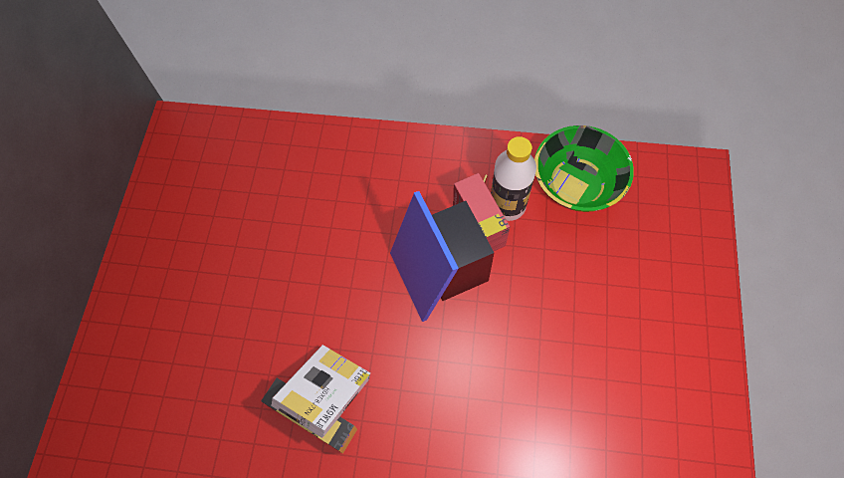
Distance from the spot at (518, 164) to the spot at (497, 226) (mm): 91
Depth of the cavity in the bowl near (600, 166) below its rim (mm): 46
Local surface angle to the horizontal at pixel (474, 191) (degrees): 0
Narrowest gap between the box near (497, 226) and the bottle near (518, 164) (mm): 8
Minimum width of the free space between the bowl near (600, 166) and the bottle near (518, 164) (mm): 13
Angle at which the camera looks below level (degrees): 66
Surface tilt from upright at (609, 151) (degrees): 31
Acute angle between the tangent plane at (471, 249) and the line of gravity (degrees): 90
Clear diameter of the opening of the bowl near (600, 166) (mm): 129
